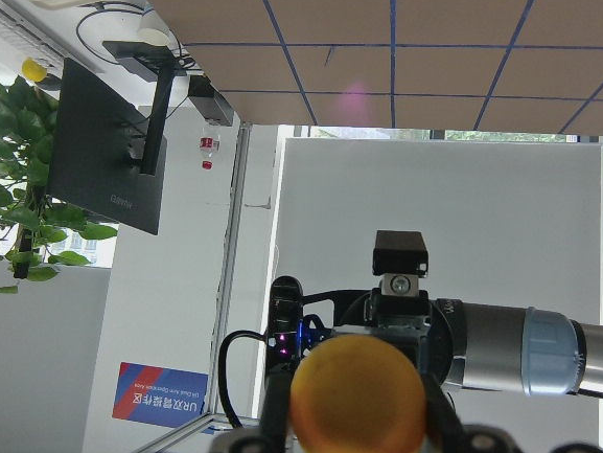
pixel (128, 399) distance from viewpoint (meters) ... 2.574
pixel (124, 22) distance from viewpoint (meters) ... 1.184
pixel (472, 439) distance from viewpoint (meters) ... 0.110
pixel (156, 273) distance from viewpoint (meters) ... 2.669
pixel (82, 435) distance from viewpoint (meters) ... 2.672
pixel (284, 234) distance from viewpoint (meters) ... 2.672
